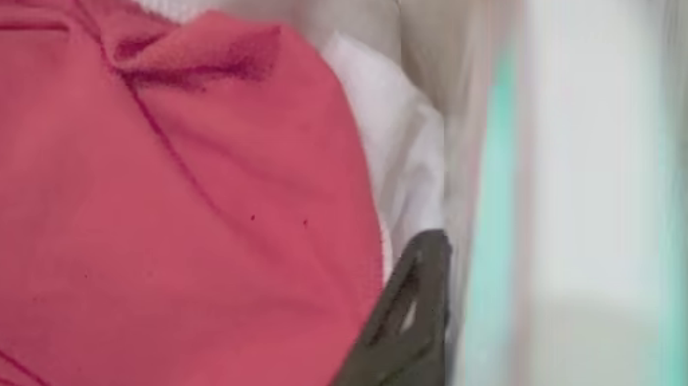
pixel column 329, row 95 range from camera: 0.150 m
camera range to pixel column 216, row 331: 0.155 m
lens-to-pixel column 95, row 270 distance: 0.158 m
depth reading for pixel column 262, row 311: 0.152 m
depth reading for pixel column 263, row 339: 0.152 m
